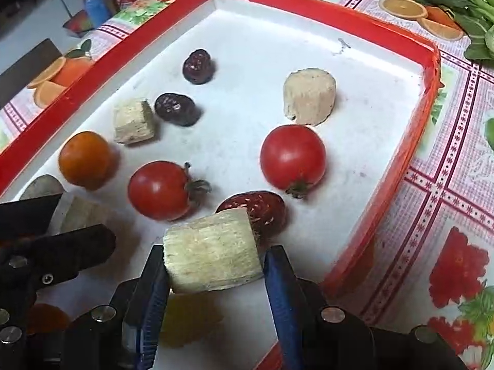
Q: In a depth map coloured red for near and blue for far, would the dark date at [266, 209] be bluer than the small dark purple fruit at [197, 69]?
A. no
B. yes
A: A
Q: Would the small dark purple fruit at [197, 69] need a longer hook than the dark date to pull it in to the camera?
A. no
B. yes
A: B
